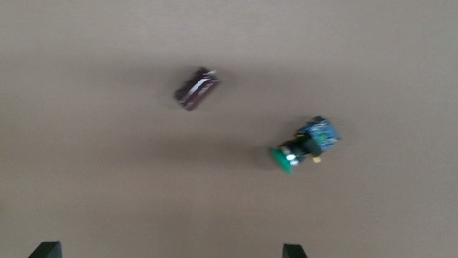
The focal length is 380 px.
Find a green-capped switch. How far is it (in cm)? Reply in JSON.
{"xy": [303, 147], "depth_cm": 46.5}
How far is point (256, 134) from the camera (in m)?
0.48
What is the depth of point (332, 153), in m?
0.49
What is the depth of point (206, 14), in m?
0.46
